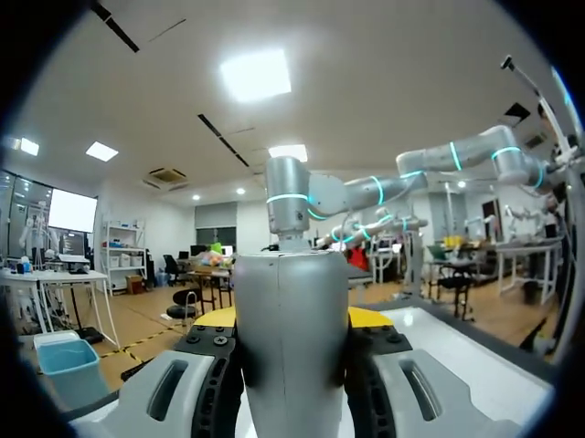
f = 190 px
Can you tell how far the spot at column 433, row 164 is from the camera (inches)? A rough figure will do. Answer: 20 inches.
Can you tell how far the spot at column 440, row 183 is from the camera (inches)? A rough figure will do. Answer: 158 inches.
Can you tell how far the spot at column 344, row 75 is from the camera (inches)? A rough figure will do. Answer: 59 inches.
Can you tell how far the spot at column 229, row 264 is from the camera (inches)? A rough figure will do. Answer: 88 inches.
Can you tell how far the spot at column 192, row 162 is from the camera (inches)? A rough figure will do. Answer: 121 inches.
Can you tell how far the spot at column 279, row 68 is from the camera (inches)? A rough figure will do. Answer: 53 inches.
